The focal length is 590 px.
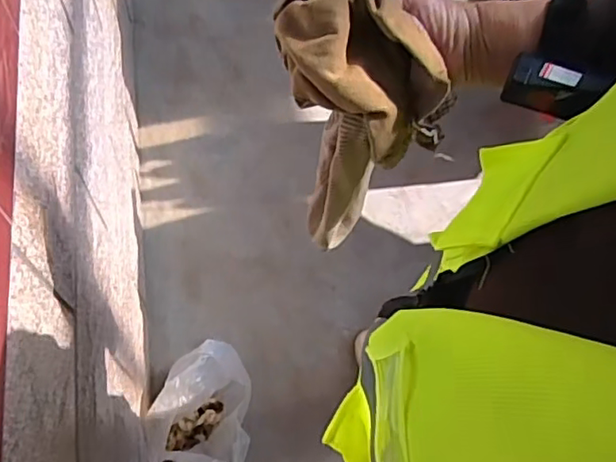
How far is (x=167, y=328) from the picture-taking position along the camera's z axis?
4.303 ft

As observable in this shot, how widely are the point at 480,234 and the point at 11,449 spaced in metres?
0.36

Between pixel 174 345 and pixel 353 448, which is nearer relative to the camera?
pixel 353 448

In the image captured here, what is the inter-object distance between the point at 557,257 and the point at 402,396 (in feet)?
0.36

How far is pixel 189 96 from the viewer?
1.62 m

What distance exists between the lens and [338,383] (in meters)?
1.32

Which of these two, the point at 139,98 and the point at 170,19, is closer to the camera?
the point at 139,98

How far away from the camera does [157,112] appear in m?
1.58

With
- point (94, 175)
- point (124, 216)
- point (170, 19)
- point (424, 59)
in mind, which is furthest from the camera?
point (170, 19)

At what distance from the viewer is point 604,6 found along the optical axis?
41.6 centimetres

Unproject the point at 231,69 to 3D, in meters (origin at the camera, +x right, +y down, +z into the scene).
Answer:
(-0.222, -0.461, 1.701)

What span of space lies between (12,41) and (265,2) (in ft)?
4.45

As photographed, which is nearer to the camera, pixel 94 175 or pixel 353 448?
pixel 353 448

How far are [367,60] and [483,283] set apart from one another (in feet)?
0.64

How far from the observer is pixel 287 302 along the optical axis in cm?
137.7

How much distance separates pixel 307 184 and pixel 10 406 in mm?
1142

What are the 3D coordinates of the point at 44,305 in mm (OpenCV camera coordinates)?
(-248, 70, 539)

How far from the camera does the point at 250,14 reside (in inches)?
69.85

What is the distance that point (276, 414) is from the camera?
4.197 feet

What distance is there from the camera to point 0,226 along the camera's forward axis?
0.44m

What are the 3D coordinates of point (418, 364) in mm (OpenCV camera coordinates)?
(55, 68, 301)

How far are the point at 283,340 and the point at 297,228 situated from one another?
301 millimetres

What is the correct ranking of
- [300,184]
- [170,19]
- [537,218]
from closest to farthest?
[537,218] → [300,184] → [170,19]
